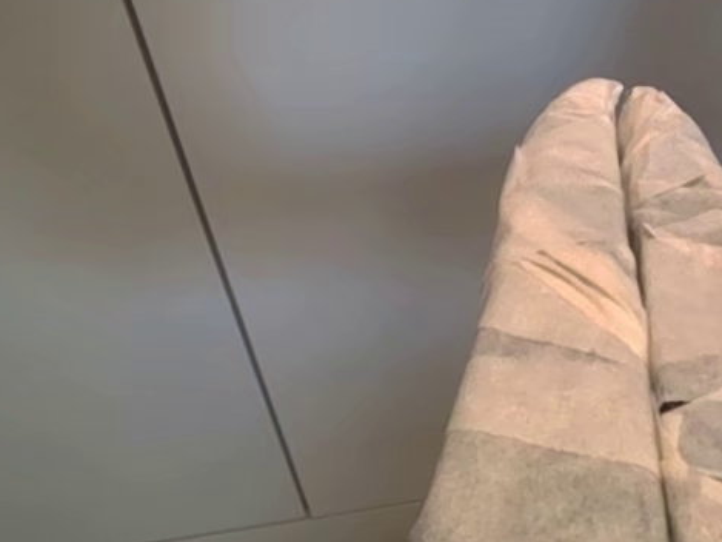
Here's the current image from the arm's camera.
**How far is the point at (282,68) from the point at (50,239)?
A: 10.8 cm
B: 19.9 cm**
B: 19.9 cm

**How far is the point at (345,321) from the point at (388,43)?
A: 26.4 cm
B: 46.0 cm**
A: 26.4 cm

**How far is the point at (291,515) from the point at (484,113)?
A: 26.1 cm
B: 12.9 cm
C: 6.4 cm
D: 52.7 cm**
D: 52.7 cm

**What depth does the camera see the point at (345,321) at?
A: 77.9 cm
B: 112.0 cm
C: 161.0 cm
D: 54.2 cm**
A: 77.9 cm

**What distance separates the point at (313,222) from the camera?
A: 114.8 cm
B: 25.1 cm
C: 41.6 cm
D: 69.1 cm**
D: 69.1 cm

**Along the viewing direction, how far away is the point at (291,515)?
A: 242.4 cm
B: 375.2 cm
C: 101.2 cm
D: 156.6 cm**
C: 101.2 cm

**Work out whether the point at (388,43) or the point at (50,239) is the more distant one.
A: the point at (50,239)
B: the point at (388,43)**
A: the point at (50,239)

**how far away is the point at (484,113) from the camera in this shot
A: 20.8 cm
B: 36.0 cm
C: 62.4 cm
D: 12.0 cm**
C: 62.4 cm

